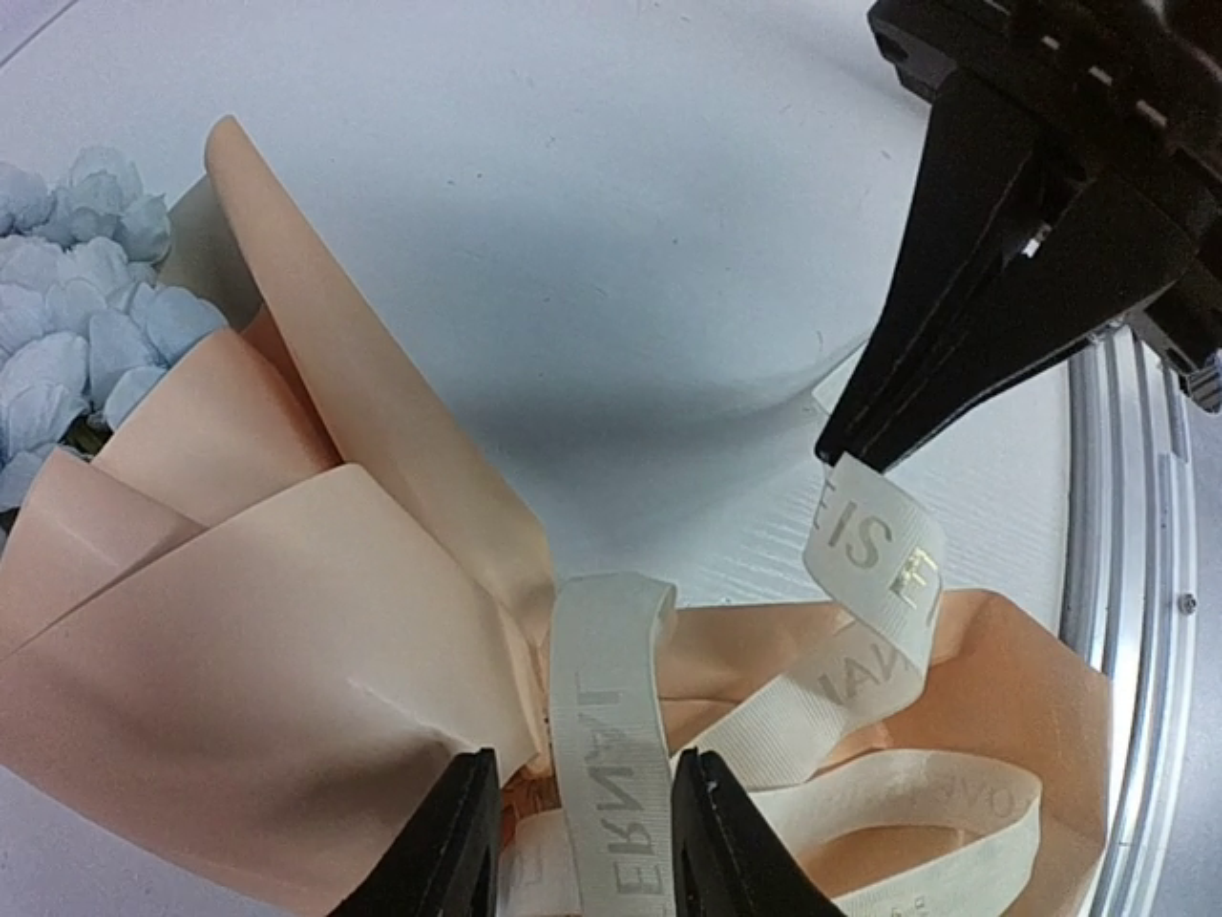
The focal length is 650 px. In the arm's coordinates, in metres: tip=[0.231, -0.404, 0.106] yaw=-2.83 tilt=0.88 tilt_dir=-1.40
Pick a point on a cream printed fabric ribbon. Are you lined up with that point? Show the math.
Cream printed fabric ribbon: pixel (592, 858)
Spot straight below the gripper: (587, 770)
Gap right in the picture: about 0.001 m
Gap up in the picture: about -0.017 m
Picture right, in the arm's axes = (cos(yaw), sin(yaw)) = (cos(-2.83), sin(-2.83)) = (-0.952, -0.307)
Picture up, in the arm's axes = (-sin(yaw), cos(yaw)) = (0.307, -0.952)
Move = gap right * picture right + gap up * picture up = 0.001 * (-0.952, -0.307) + (-0.017) * (0.307, -0.952) = (-0.006, 0.016) m
Goal = tip + move = (0.231, -0.404) + (-0.006, 0.016) = (0.225, -0.388) m
Length of the move = sqrt((-0.006)^2 + 0.016^2) = 0.017 m
Lined up (within 0.02 m)? 0.017 < 0.02, so yes
